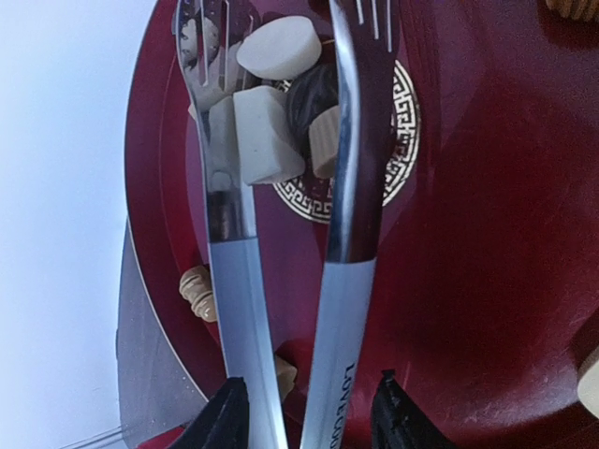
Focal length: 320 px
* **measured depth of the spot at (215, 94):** 10.9 centimetres
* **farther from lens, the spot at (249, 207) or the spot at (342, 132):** the spot at (249, 207)
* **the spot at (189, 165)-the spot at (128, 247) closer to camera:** the spot at (189, 165)
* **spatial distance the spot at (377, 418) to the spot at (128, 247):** 28.0 centimetres
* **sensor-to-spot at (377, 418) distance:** 7.6 centimetres
